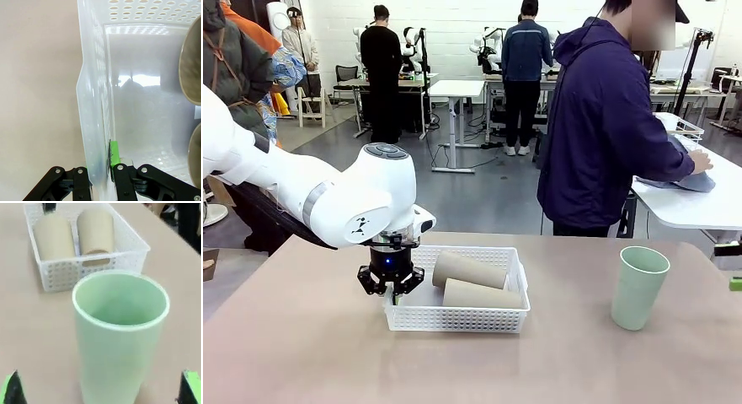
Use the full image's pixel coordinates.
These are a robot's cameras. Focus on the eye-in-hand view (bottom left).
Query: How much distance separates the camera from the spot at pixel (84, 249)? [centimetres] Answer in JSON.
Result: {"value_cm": 53.9}
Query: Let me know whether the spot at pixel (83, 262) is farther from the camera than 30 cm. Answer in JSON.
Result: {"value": true}
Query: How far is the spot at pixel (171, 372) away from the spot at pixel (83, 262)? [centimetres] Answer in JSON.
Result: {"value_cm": 23.4}
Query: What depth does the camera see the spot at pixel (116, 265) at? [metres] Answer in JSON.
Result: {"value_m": 0.524}
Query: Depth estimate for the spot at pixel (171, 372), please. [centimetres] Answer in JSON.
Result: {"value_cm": 39.1}
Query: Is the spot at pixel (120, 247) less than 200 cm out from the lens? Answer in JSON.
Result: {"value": true}
